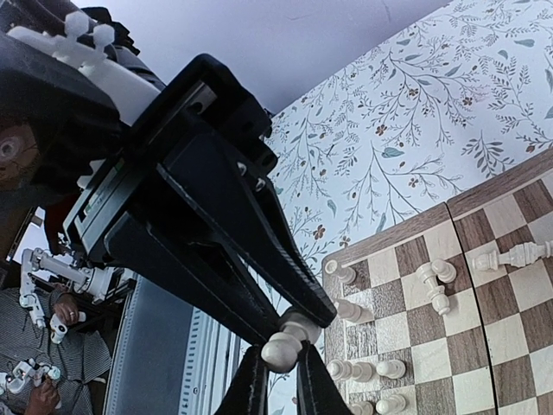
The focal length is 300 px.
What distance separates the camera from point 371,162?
1.186ft

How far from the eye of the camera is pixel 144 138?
0.343ft

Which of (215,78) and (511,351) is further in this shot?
(511,351)

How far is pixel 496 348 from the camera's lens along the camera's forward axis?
146 mm

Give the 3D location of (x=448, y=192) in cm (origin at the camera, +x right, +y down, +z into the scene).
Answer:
(17.2, -1.4, 26.3)

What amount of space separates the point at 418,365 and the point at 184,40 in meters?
0.689

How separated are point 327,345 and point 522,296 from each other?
17.4 centimetres

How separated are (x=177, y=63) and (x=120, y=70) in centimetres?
62.3

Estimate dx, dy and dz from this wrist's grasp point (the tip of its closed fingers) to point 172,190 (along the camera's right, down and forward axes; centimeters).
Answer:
(-4.0, -5.8, 1.2)

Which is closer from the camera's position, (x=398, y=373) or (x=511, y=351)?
(x=511, y=351)

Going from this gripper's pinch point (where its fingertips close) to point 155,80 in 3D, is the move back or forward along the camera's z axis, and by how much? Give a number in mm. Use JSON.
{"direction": "forward", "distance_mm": 44}

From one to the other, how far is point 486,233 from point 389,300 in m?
0.099

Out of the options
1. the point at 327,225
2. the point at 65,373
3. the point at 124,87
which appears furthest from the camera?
the point at 65,373

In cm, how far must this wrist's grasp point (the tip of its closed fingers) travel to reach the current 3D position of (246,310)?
2.1

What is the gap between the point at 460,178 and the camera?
258mm

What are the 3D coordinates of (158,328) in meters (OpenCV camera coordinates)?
(-0.251, 0.260, 0.552)

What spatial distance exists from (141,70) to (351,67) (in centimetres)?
47.5

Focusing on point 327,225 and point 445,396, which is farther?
point 327,225

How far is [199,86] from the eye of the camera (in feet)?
0.344

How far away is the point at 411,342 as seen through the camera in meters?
0.197

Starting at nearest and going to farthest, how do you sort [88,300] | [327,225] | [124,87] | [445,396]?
1. [124,87]
2. [445,396]
3. [327,225]
4. [88,300]

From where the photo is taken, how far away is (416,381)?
0.177m

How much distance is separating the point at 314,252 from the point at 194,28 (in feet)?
1.716

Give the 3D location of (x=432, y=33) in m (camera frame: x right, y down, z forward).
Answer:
(0.260, -0.289, 0.388)

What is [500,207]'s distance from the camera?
0.628 feet

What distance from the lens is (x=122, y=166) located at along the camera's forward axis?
0.101 m

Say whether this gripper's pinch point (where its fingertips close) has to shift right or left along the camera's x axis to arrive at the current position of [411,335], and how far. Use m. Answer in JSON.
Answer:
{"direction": "right", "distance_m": 0.104}
